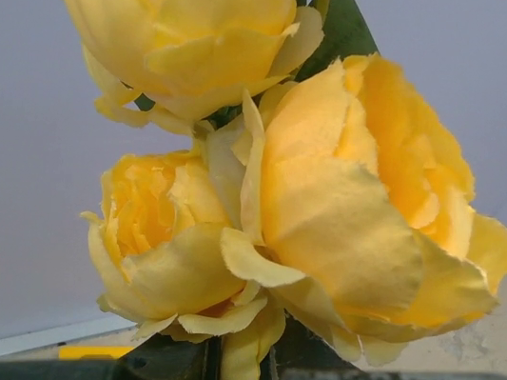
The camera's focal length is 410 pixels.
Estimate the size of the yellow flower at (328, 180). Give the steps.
True size ≈ 5.6 cm
Opposite edges: (274, 87), (420, 337)
Size in pixels = √((420 - 274)² + (337 - 87)²) = 290 px
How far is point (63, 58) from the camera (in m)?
0.31
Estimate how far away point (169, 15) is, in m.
0.07
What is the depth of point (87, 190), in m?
0.39
